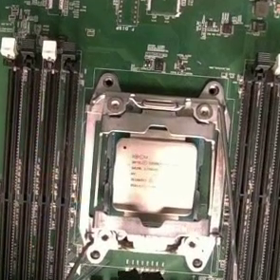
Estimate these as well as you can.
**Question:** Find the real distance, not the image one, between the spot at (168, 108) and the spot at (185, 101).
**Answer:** approx 10 mm

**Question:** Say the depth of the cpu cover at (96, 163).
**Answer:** Roughly 201 mm from the viewpoint.

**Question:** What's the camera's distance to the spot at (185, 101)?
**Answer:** I'd estimate 197 mm.

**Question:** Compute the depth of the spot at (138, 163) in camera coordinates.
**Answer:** Approximately 195 mm.

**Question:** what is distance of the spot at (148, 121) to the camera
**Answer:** Maybe 195 mm.

